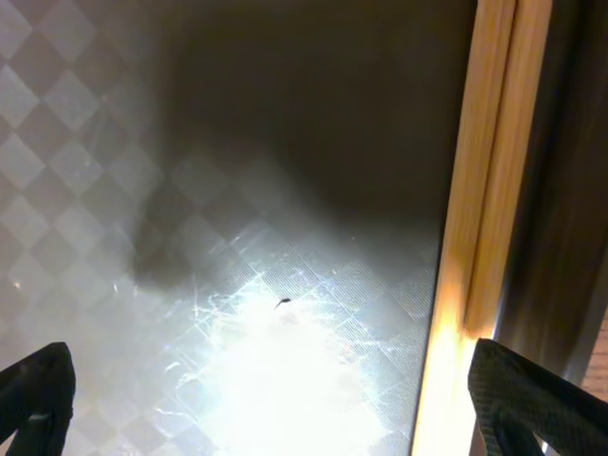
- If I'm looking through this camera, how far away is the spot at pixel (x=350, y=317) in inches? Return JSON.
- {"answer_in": 4.6}
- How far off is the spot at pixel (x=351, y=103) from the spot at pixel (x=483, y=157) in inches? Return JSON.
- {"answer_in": 1.3}
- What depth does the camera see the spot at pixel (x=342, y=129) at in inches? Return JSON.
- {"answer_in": 4.1}
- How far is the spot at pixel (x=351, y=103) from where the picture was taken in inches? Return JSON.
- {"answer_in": 4.0}
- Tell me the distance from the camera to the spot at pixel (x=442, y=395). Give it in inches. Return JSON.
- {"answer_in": 4.6}
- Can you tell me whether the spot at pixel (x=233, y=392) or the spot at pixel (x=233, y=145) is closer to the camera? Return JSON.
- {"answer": "spot at pixel (x=233, y=145)"}
